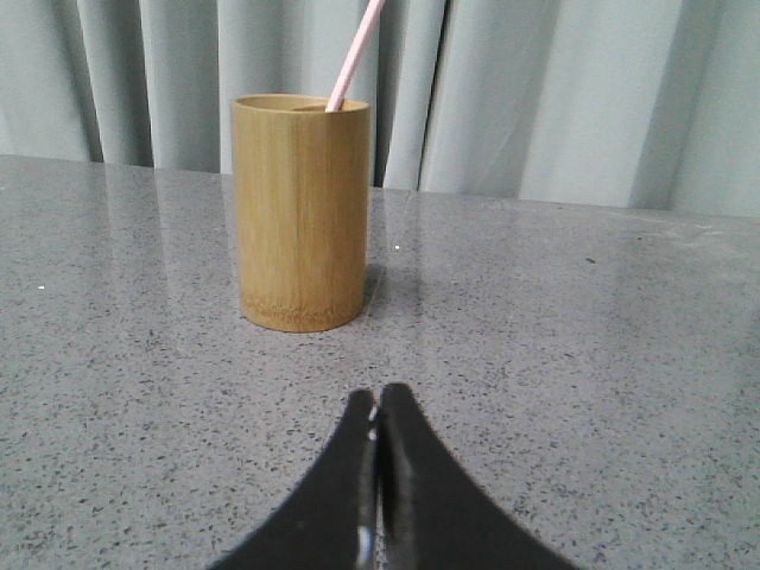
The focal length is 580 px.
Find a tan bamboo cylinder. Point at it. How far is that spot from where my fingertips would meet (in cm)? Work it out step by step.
Where the fingertips would meet: at (391, 431), depth ≈ 11.7 cm
Tan bamboo cylinder: at (301, 214), depth ≈ 31.8 cm
Ahead = object depth - fingertip depth = 31.8 - 11.7 = 20.1 cm
Right of the fingertips ≈ -4.4 cm
Down from the fingertips ≈ -6.3 cm
Distance = sqrt(ahead^2 + right^2 + down^2) = sqrt(20.1^2 + (-4.4)^2 + (-6.3)^2) = 21.5 cm
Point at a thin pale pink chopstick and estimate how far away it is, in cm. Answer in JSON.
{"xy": [353, 54], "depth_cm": 35.9}
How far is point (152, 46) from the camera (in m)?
0.67
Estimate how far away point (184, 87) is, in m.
0.70
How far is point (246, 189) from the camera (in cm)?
32.2
